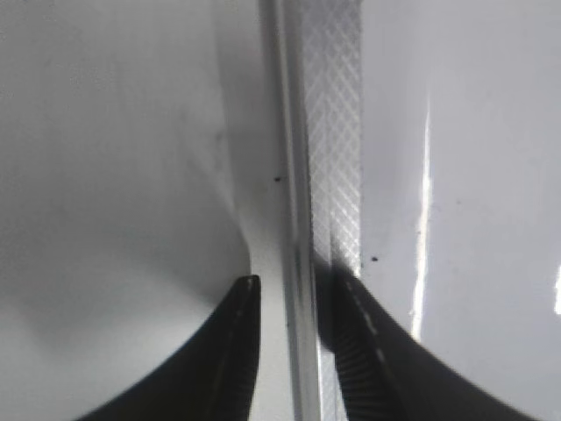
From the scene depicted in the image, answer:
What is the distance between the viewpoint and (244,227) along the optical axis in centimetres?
12.0

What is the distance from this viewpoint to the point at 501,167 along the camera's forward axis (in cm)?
13.3

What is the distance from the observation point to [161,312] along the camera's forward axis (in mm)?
123

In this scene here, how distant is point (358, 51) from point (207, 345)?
0.074 m

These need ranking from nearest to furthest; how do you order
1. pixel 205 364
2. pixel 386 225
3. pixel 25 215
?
pixel 205 364 < pixel 25 215 < pixel 386 225

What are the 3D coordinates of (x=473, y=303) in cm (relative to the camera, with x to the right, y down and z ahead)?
(6.5, 3.6, 14.7)

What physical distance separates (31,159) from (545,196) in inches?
5.89

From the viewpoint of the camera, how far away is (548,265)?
0.497ft

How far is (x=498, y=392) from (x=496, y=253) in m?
0.066

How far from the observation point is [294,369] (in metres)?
0.140

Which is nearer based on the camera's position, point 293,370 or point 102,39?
point 102,39

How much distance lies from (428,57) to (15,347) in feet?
0.434

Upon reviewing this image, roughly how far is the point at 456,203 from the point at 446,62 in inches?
1.70

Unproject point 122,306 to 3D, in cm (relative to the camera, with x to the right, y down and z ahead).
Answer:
(-4.4, 3.1, 12.0)

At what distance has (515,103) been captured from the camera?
0.128m

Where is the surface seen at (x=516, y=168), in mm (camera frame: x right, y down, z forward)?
(73, -8, 135)

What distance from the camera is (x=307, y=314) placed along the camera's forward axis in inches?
5.25

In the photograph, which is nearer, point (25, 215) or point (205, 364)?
point (205, 364)

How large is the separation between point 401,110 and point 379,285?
0.180 feet

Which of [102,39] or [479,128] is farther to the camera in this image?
[479,128]

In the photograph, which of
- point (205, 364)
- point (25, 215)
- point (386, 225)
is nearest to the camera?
point (205, 364)

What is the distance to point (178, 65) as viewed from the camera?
10.3 cm

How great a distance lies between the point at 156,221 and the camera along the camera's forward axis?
0.373ft
